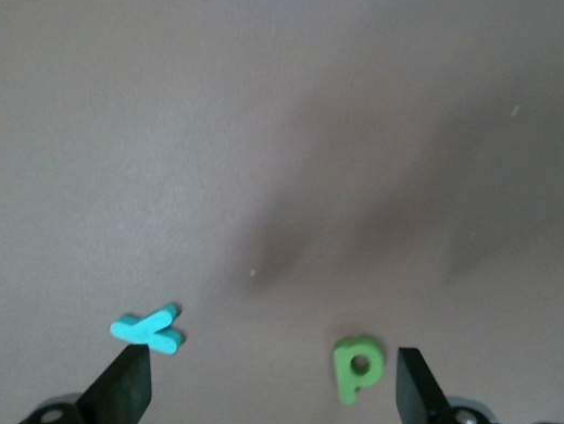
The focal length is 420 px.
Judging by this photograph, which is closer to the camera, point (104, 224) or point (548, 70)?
point (548, 70)

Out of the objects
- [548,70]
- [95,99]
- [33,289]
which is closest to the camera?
[548,70]

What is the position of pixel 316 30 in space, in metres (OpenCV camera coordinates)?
(0.016, -0.083, 0.191)

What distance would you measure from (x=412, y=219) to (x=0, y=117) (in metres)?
0.21

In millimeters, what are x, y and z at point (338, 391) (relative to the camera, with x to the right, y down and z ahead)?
(30, 95, 222)

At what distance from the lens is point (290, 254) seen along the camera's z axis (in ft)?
0.69

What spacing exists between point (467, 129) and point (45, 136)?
0.674 feet

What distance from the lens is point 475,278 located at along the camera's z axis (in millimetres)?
205

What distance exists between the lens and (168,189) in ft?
0.69

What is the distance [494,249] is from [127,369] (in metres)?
0.17

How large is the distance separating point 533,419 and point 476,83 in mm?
177

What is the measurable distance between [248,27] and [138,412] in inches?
6.43

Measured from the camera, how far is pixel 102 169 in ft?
0.70

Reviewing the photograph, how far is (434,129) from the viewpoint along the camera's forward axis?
0.19 meters

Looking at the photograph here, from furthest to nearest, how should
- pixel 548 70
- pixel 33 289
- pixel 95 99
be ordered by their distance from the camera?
1. pixel 33 289
2. pixel 95 99
3. pixel 548 70

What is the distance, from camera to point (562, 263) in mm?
200

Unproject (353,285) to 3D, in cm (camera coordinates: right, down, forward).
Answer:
(3.6, 3.7, 21.1)

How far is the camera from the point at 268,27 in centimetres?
19.3

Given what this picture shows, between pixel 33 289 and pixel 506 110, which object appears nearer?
pixel 506 110

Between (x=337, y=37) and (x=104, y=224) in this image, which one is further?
(x=104, y=224)

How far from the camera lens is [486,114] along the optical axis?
0.625 feet

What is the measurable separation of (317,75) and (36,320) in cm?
19.4

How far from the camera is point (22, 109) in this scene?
211 mm
